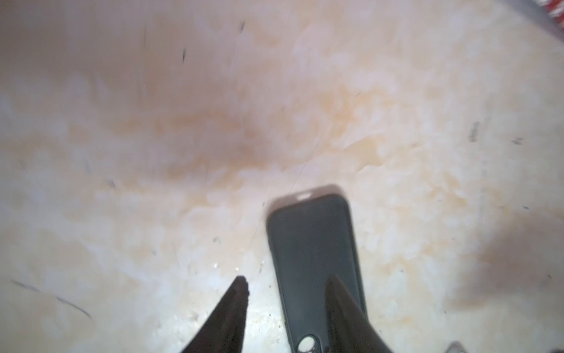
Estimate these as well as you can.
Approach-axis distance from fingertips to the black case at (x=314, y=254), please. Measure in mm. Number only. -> 62
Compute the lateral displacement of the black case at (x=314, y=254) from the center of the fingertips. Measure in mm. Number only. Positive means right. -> 26
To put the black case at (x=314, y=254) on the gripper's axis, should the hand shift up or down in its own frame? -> down
